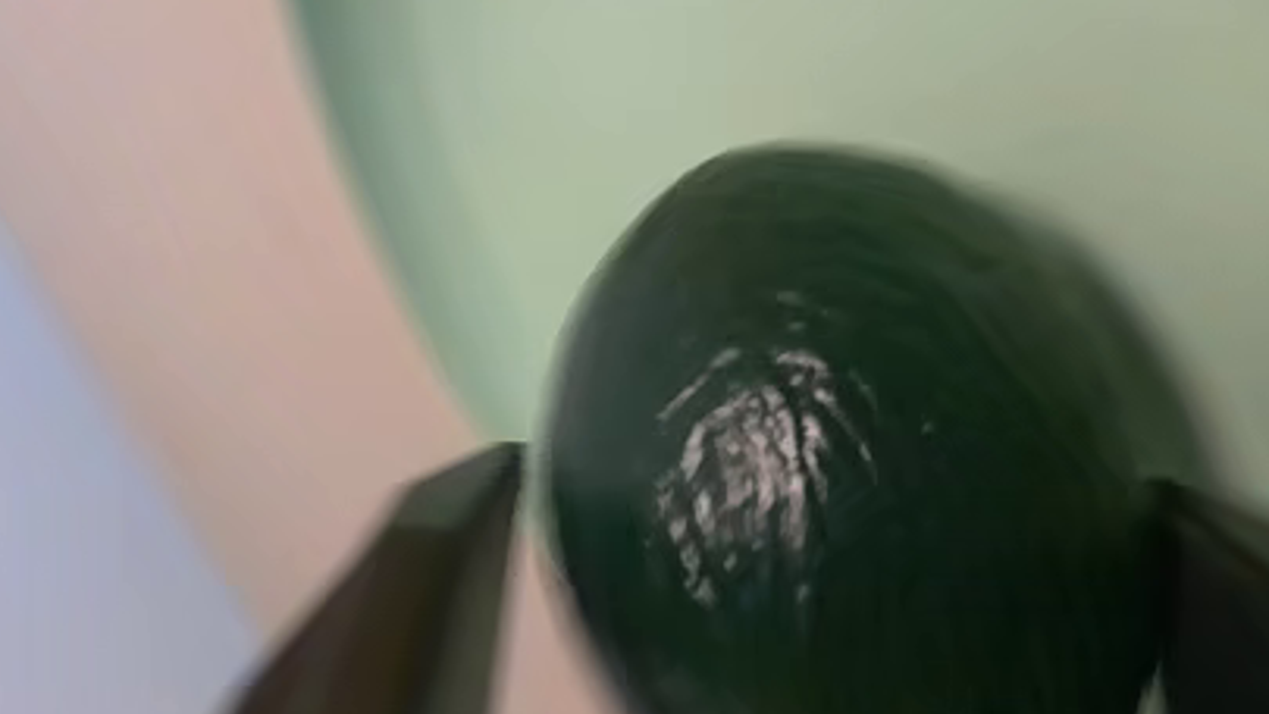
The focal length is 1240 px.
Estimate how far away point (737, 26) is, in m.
0.146
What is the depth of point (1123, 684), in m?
0.114
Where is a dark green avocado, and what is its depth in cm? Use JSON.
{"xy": [863, 427], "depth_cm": 10.4}
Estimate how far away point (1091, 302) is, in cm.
12.3
